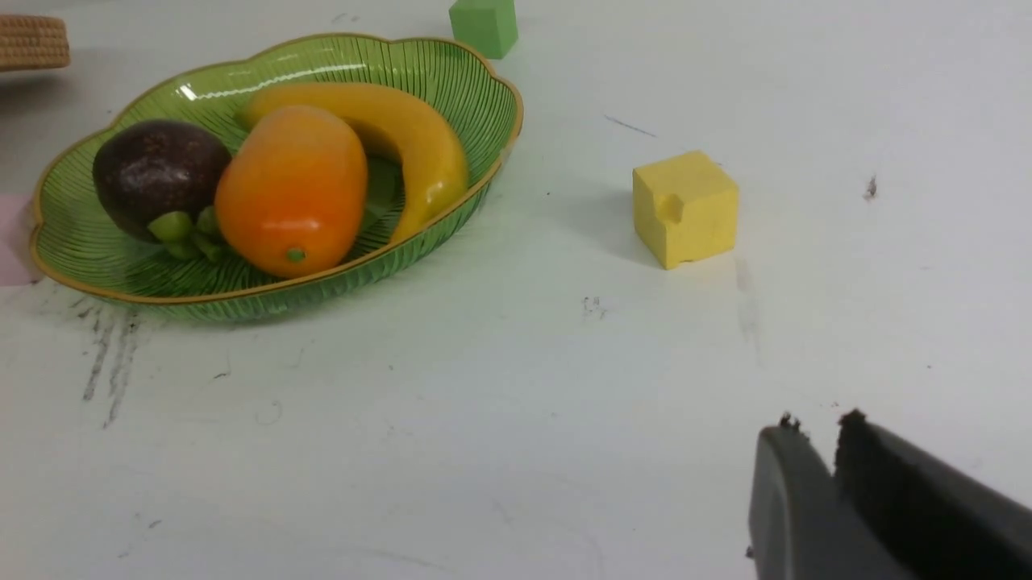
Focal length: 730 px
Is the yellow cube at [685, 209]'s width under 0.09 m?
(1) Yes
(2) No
1
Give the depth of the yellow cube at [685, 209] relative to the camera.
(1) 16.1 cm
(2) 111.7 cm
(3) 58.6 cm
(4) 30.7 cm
4
